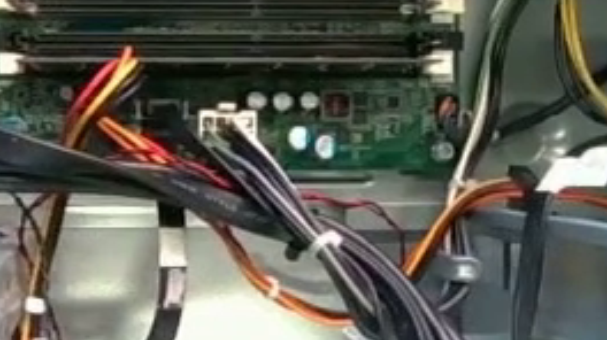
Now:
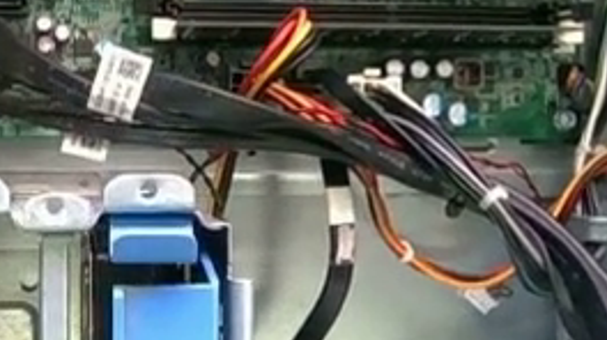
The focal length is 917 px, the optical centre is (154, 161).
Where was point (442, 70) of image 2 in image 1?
[307, 102]
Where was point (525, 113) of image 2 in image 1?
[401, 144]
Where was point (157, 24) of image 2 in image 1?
[2, 59]
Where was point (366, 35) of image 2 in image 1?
[224, 68]
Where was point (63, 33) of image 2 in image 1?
out of view
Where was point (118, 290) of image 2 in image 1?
out of view
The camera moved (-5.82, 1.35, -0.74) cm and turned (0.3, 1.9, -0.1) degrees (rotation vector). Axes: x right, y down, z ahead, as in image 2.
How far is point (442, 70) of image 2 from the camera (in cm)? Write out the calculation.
In image 1: (307, 102)
Lens distortion: small
Corrected for the turn = (307, 102) rotated by (-0.3, -1.9, 0.1) degrees = (276, 107)
Shift in x = 276 - 442 = -166 px
Pixels from centre = 276 - 154 = 122 px
Depth = (focal length * move right - pixels from centre * move ahead) / shift = (917 * (-5.82) - 122 * (-0.74)) / (-166) = (-5336.94 - (-90.28)) / (-166) = -5246.66 / (-166) = 31.6 cm
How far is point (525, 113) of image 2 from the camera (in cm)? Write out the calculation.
In image 1: (401, 144)
Lens distortion: small
Corrected for the turn = (401, 144) rotated by (-0.3, -1.9, 0.1) degrees = (369, 149)
Shift in x = 369 - 525 = -156 px
Pixels from centre = 369 - 154 = 215 px
Depth = (focal length * move right - pixels from centre * move ahead) / shift = (917 * (-5.82) - 215 * (-0.74)) / (-156) = (-5336.94 - (-159.1)) / (-156) = -5177.84 / (-156) = 33.2 cm
